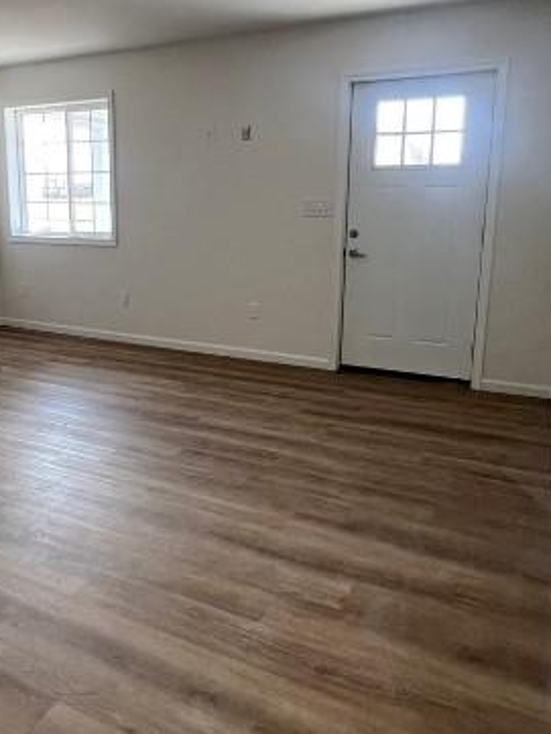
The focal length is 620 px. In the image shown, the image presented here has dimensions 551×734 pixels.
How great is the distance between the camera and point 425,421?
372 centimetres

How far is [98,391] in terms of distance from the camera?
4.09 meters

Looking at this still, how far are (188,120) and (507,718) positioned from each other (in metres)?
4.24

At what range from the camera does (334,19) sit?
4058 mm

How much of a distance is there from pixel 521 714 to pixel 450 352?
289 cm

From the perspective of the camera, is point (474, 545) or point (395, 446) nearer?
point (474, 545)

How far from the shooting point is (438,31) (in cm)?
392

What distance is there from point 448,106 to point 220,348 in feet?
7.90

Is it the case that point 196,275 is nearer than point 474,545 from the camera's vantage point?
No

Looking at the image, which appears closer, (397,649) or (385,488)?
(397,649)

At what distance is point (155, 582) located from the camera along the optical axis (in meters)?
2.12

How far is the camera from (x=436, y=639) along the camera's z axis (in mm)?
1982

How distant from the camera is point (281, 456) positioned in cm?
317

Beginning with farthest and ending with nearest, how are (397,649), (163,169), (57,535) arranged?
(163,169), (57,535), (397,649)

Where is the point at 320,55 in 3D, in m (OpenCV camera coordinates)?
(0.29, -2.18, 4.19)

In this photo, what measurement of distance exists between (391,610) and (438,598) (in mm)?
181

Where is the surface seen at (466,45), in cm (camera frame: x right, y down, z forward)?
(117, -203, 388)

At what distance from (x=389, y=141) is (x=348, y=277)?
3.19 ft

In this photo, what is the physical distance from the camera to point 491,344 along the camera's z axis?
426 cm

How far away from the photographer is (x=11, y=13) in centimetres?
361

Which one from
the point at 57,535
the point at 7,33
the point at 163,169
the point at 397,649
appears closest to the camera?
the point at 397,649

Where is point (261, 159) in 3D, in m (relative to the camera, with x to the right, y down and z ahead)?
(-0.13, -1.56, 4.51)

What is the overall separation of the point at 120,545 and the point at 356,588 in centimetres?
86
